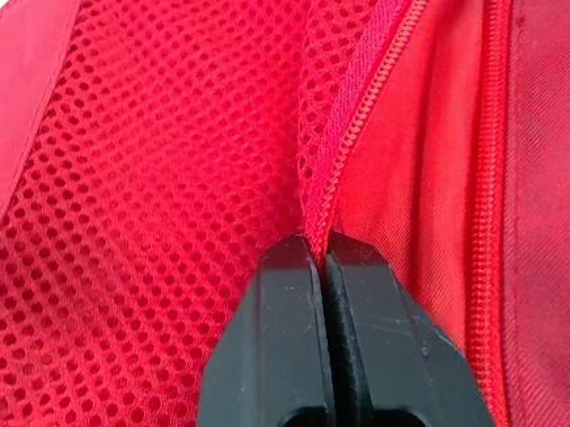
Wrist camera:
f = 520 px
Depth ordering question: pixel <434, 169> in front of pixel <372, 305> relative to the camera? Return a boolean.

false

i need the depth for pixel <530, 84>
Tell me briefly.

0.110 metres or so.

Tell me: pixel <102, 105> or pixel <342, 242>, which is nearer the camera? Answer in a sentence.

That would be pixel <342, 242>.

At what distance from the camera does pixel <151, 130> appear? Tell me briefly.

About 0.120 metres from the camera.

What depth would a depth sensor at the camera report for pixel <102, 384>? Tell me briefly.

0.097 metres from the camera.

